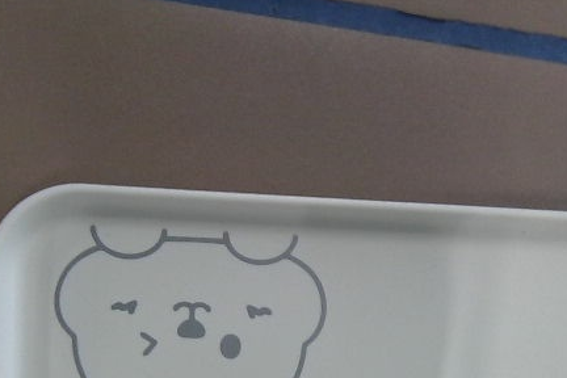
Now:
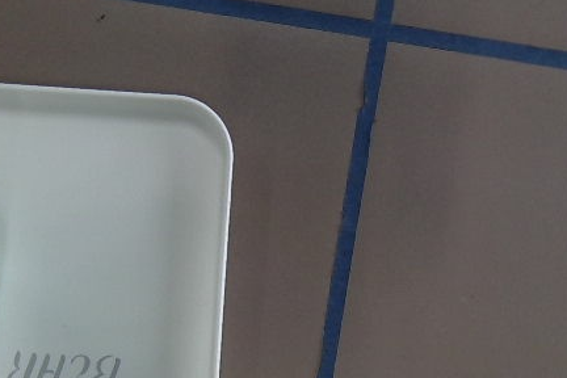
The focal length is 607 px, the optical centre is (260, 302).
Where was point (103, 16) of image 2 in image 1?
out of view
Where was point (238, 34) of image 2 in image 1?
out of view
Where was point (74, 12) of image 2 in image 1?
[555, 92]
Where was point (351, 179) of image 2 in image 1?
out of view
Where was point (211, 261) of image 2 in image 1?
out of view
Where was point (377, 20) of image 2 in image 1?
out of view
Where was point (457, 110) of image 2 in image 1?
out of view
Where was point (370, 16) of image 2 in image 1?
out of view
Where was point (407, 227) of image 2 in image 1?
out of view
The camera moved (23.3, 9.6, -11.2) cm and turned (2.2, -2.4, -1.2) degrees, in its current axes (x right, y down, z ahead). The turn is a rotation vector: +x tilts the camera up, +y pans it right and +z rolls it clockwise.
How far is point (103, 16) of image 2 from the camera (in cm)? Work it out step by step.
Same point in image 1: out of view, so can't triangulate
Depth: about 34.7 cm
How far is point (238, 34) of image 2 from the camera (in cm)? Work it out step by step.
Same point in image 1: out of view, so can't triangulate
Depth: about 34.9 cm
